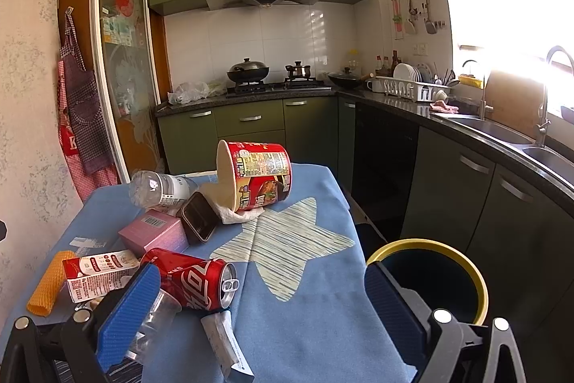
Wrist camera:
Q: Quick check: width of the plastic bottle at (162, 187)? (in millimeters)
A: Roughly 57 mm.
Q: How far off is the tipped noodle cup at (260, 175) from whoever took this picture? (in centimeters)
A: Roughly 39.1 cm.
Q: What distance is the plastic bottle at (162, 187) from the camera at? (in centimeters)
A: Roughly 35.6 cm.
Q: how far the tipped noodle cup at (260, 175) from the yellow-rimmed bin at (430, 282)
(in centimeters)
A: Roughly 39.0 cm.
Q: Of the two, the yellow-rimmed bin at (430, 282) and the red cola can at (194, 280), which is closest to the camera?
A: The red cola can.
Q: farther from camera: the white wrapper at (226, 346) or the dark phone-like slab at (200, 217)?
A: The dark phone-like slab.
